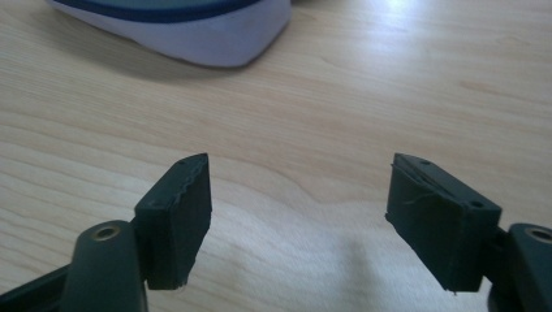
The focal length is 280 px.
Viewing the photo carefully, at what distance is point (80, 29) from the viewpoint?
0.234 m

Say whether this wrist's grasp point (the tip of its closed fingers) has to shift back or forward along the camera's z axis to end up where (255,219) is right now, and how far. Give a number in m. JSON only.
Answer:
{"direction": "forward", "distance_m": 0.023}

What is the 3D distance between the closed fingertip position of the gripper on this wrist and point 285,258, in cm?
4.1

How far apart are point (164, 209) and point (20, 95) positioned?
0.657 ft

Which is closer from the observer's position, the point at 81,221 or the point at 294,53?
the point at 81,221

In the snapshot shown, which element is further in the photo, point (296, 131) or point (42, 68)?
point (42, 68)

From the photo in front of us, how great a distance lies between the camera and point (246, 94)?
0.604 feet

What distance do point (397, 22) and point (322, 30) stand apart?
62mm

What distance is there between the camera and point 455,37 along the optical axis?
0.695 feet

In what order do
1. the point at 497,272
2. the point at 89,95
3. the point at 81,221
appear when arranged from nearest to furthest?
1. the point at 497,272
2. the point at 81,221
3. the point at 89,95

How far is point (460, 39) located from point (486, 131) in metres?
0.090

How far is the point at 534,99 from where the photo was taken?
174mm

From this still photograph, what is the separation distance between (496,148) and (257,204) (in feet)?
0.440

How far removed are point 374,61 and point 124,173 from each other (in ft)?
0.576

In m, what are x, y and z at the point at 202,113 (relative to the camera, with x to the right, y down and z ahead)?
(-0.045, -0.026, 0.175)

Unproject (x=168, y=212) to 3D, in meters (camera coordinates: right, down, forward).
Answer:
(-0.025, 0.013, 0.066)

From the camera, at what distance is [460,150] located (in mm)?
154

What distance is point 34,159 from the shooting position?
0.159m

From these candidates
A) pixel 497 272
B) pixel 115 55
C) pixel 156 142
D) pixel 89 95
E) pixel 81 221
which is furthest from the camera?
pixel 115 55

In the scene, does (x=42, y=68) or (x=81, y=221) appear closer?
(x=81, y=221)

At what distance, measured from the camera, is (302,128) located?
16.6cm

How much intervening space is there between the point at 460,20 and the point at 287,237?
22.5 cm

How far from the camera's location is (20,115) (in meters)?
0.180

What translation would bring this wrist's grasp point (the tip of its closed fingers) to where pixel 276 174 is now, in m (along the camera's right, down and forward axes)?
(-0.008, 0.004, 0.037)

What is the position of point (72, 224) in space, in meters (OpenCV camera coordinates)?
(-0.099, 0.033, 0.136)

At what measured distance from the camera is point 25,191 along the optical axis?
14.7cm

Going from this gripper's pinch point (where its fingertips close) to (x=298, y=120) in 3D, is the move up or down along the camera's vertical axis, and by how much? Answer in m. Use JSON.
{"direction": "up", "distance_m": 0.028}
